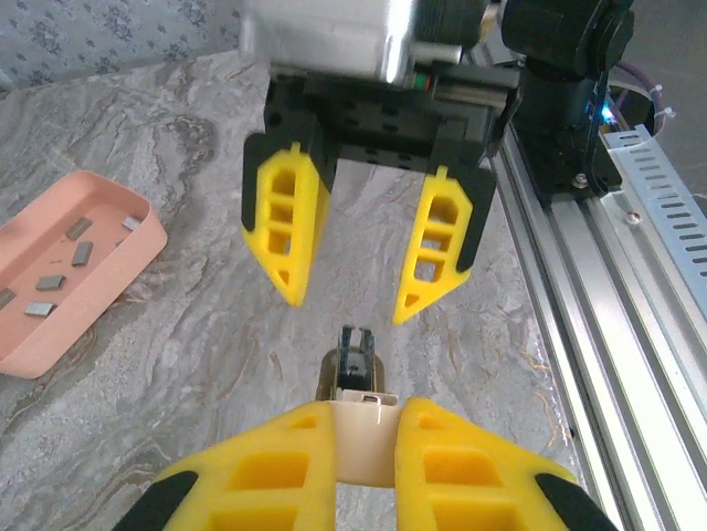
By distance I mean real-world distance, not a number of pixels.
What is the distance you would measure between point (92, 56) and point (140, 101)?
20.3cm

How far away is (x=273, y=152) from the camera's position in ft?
0.540

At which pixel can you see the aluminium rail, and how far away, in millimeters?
(619, 278), 326 millimeters

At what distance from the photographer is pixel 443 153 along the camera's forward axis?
0.513 feet

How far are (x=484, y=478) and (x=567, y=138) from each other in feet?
1.278

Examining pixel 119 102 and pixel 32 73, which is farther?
pixel 32 73

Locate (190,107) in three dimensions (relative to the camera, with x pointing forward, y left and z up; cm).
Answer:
(53.6, 20.9, 19.7)

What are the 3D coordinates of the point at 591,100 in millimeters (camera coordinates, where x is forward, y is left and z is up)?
(378, -205, 146)

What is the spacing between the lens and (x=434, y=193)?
0.159 metres

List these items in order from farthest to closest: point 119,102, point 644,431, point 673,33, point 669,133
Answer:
point 119,102, point 673,33, point 669,133, point 644,431

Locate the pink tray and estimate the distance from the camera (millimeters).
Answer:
(112,282), 372 millimeters

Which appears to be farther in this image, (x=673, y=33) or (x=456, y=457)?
(x=673, y=33)

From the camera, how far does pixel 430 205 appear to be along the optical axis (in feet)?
0.525

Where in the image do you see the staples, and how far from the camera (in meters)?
(50, 282), 0.401 meters

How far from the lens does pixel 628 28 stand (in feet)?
1.032

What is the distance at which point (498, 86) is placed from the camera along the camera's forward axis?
0.156 meters

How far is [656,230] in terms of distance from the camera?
0.342 m

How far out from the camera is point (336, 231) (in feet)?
1.286

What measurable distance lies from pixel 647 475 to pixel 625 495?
0.019m

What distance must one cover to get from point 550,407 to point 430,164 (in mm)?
206
